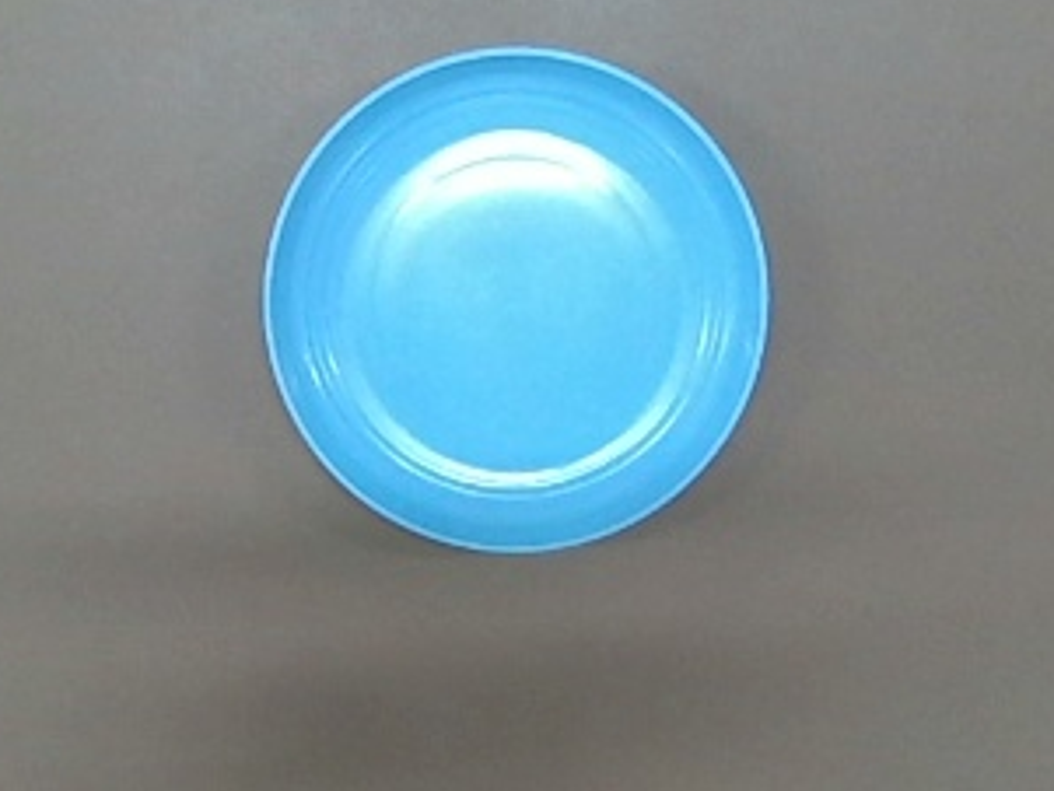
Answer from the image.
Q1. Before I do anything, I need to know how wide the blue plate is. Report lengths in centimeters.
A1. around 19.6 cm

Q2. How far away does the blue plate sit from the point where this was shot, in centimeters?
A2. around 54.8 cm

